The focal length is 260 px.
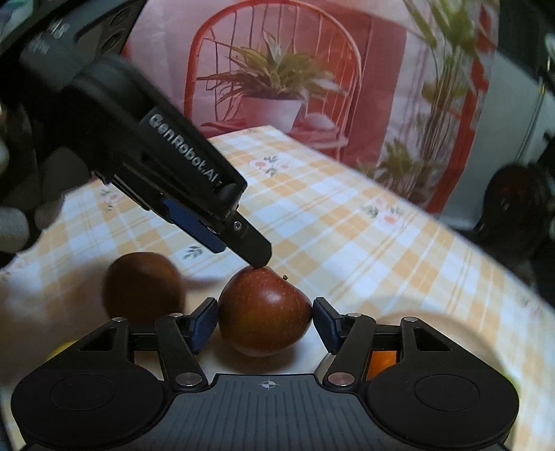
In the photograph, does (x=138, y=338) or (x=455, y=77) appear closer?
(x=138, y=338)

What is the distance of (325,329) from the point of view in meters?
0.109

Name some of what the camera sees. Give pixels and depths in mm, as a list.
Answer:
- red plant-print curtain [312,76]: 498 mm
- dark red apple [265,314]: 120 mm

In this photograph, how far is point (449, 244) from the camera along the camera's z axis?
11.30 inches

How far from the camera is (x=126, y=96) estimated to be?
6.5 cm

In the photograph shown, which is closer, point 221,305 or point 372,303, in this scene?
point 221,305

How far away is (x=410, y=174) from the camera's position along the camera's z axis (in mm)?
708

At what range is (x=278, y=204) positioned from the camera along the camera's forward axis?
31.8 cm

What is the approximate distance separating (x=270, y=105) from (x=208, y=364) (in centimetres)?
54.8

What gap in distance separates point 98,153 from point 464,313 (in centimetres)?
33.0

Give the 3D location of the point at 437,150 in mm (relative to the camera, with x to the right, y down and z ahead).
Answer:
(545, -293, 650)

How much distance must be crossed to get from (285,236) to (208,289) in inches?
4.02

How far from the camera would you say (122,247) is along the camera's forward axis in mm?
248

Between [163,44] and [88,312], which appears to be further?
[163,44]

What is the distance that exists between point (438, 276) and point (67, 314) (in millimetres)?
387

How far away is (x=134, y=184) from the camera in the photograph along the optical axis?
0.148m

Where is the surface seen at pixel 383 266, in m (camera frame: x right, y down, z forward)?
(0.123, 0.025, 0.252)

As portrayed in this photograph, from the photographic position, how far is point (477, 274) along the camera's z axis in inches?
9.75
